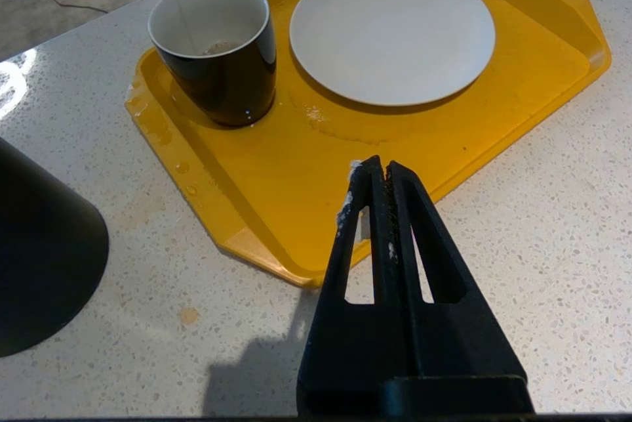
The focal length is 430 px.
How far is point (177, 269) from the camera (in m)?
0.325
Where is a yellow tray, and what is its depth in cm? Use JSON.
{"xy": [257, 174], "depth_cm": 36.5}
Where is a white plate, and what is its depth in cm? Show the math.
Position in the image: (392, 30)
Opposite edges: (290, 34), (494, 34)
Apparent span = 494 − 290 = 204 px
Actual span ≈ 20.2 cm
Distance = focal length × actual span / apparent span = 430 × 20.2 / 204 = 42.6 cm
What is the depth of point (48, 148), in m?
0.382
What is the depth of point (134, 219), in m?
0.346
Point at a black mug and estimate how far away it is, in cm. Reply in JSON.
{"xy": [211, 30], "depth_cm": 36.3}
